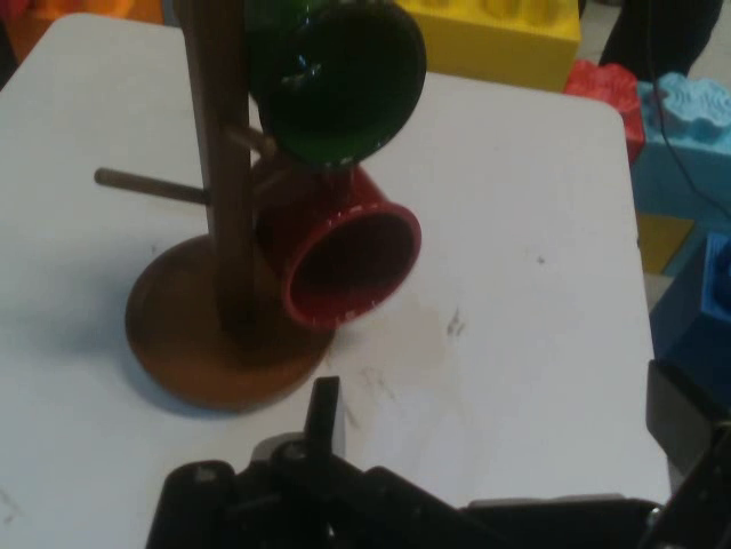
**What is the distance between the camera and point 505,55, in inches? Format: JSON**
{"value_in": 37.6}

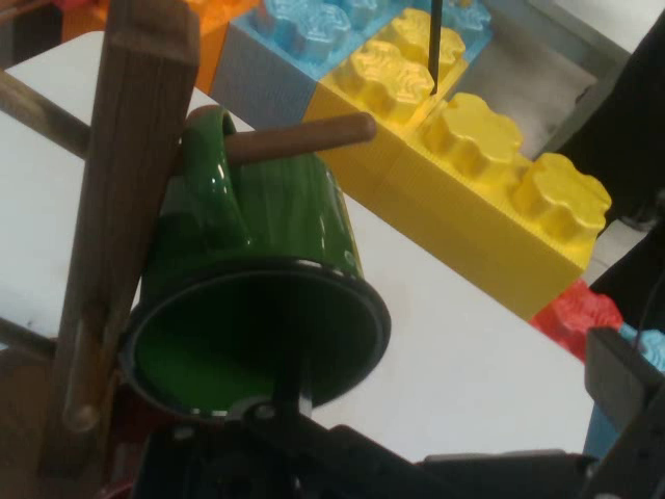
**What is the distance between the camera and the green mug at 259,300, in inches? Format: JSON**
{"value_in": 10.0}

